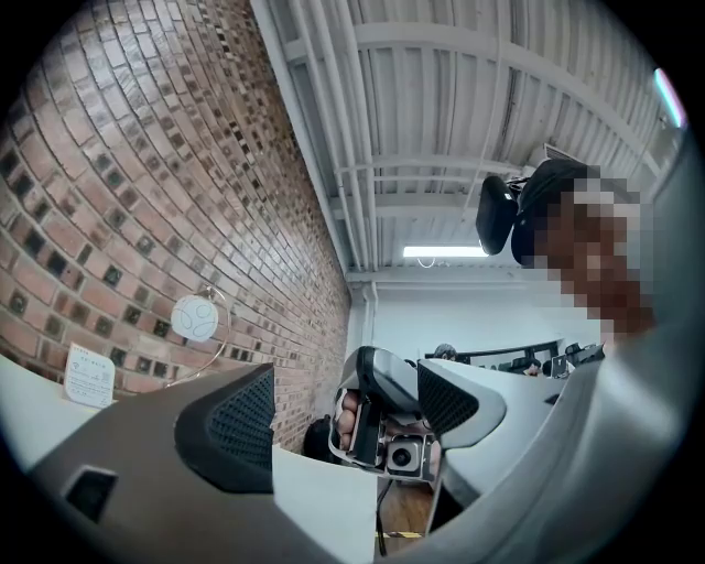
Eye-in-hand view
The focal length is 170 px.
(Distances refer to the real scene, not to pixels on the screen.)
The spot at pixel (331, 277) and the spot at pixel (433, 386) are six feet apart.
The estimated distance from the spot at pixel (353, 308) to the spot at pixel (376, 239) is five feet.
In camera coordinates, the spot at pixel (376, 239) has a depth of seven feet.
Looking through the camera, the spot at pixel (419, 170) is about five feet away.
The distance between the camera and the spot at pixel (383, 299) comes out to ten feet.
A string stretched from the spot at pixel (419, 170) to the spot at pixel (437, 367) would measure seven feet.
